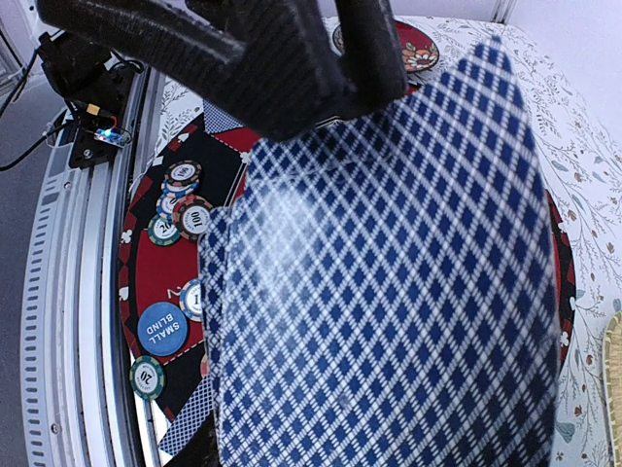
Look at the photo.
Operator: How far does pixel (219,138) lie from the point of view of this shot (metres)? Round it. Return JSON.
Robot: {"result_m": 0.35}
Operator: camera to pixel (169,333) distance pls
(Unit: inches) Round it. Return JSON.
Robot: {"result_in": 10}
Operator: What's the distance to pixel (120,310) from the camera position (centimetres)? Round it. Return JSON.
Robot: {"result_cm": 27}
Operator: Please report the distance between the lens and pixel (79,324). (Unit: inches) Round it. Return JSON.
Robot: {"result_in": 10}
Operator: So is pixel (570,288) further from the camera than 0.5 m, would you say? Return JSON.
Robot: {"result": false}
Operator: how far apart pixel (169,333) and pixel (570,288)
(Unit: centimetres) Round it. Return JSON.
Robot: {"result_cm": 40}
